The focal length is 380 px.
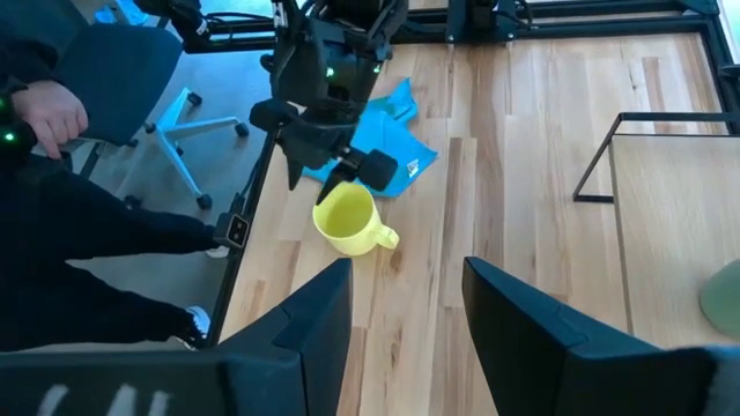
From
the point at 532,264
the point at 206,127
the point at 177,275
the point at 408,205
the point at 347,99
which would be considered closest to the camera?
the point at 347,99

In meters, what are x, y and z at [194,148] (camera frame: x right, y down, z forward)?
(-0.926, -0.309, 1.888)

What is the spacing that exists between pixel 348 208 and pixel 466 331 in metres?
0.23

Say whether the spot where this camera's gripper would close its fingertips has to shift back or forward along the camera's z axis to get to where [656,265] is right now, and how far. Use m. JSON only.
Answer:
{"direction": "forward", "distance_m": 0.252}

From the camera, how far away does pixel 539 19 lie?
72.0cm

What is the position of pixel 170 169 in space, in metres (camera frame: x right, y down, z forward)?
(-1.033, -0.200, 1.855)

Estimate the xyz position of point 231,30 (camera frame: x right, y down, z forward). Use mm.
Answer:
(-328, -403, 837)

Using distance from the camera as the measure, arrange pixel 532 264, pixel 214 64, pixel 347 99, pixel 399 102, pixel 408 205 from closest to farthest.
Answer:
pixel 347 99, pixel 532 264, pixel 408 205, pixel 399 102, pixel 214 64

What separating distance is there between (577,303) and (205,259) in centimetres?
151.9

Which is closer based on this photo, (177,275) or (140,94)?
(140,94)

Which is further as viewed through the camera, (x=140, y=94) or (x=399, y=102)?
(x=140, y=94)

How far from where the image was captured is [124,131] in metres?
1.28

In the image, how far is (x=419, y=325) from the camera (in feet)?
1.71

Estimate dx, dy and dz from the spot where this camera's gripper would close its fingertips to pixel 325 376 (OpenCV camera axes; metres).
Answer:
(-0.020, 0.013, -0.039)

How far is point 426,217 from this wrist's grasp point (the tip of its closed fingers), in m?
0.48

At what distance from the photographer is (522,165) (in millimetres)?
598

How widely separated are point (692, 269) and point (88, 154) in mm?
2451

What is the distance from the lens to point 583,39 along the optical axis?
0.69 metres

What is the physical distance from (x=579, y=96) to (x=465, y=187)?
0.859ft

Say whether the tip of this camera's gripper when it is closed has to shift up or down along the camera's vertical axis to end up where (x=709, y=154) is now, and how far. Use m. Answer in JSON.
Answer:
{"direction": "up", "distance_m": 0.078}

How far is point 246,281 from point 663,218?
553 mm

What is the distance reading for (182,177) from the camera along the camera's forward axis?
1683mm

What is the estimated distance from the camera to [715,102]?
587 millimetres

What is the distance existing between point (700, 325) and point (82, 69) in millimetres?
1885

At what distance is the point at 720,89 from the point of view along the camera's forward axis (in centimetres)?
59.3

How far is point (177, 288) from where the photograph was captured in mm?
1585

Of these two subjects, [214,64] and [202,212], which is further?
[214,64]
